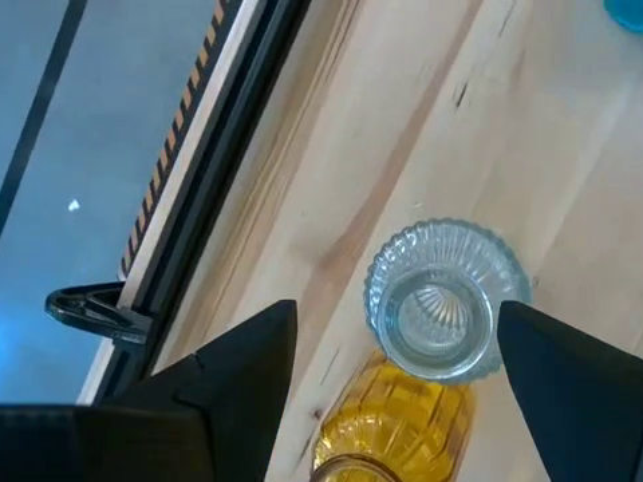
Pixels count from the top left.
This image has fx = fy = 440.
> Based on this camera view, which vertical direction (up or down) moves the gripper away from the small amber vase?
Up.
> Would moving the gripper ahead by 40 millimeters leave its fingertips short of the small amber vase? Reply YES or NO.
NO.
